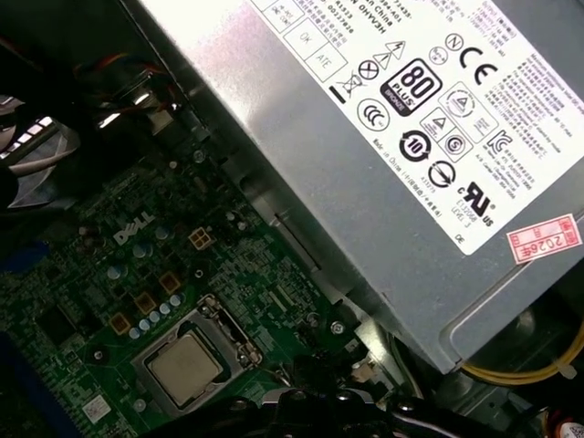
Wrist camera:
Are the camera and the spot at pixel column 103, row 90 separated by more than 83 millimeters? Yes.
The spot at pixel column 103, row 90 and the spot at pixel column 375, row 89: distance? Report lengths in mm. 144 millimeters.
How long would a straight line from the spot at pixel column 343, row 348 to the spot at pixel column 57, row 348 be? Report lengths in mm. 169 millimeters.
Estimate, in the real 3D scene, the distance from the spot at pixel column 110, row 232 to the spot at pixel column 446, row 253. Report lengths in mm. 200 millimeters.
